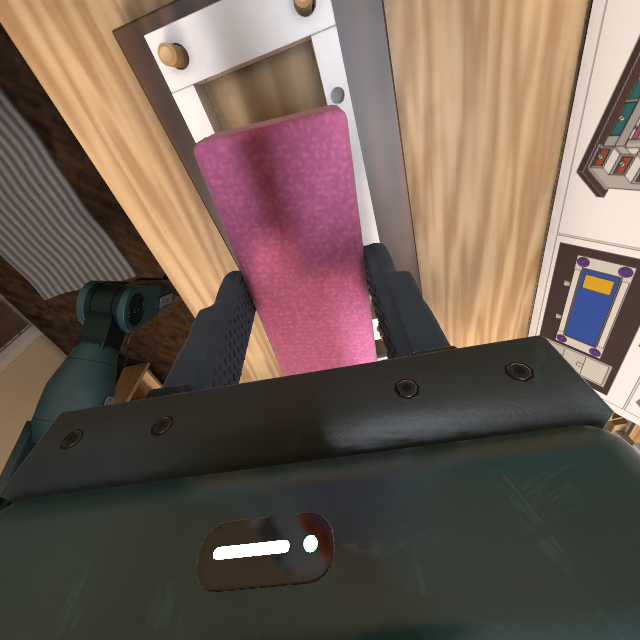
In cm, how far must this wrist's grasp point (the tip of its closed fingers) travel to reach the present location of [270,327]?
3.2

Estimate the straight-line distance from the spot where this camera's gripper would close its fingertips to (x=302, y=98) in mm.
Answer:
101

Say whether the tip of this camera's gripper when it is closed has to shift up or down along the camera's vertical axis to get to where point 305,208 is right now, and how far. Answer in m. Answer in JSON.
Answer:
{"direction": "up", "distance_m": 0.022}

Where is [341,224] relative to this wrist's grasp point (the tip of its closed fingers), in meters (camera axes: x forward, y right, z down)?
(-0.026, 0.015, -0.017)

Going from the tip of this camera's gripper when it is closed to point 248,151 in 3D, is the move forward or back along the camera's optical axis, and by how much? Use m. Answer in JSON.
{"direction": "back", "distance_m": 0.042}

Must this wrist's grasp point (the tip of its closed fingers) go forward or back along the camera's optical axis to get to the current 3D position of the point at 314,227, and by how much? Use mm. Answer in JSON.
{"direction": "back", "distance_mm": 25}

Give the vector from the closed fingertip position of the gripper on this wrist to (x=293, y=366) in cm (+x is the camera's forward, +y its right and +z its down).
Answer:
(2.3, -0.9, 4.8)

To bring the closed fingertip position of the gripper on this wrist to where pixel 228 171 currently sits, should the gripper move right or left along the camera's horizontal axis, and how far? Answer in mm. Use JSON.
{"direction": "left", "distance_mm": 27}

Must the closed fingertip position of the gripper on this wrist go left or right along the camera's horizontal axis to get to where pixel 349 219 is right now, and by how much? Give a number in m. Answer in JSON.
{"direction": "right", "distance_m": 0.018}

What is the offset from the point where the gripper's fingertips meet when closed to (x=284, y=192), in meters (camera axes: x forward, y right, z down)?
(-0.034, -0.007, -0.027)

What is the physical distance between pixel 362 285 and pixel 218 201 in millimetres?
70

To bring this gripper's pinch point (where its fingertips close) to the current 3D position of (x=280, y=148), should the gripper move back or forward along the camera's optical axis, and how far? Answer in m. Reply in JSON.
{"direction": "back", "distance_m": 0.042}

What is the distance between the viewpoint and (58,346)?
1364 mm

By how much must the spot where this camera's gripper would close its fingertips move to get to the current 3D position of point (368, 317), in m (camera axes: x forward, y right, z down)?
(0.004, 0.031, 0.020)

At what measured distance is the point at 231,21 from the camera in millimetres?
137

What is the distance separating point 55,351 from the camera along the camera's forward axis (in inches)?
53.21

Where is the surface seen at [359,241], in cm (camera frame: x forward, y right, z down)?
(13.1, 1.7, -3.3)

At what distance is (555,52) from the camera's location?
0.201m

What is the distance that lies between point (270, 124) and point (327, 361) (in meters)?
0.114

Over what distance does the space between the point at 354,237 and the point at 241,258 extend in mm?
49
